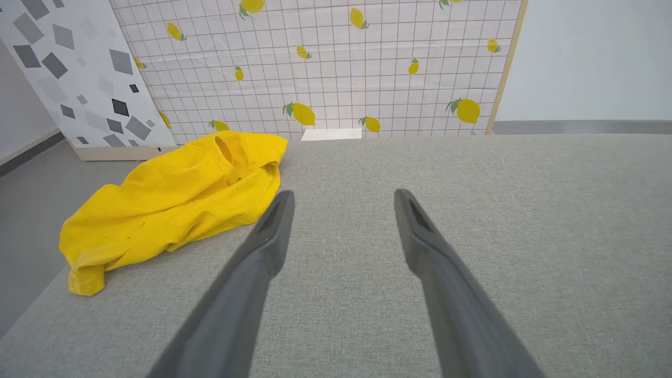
Looking at this picture, how long is the garment at (199,192)?
Answer: Roughly 27.9 centimeters.
Estimate depth: the garment at (199,192).
Answer: Roughly 28.8 centimeters.
what's the real distance the lemon-printed grid sheet at (279,67) to the garment at (199,192)
Answer: Roughly 67.9 centimeters.
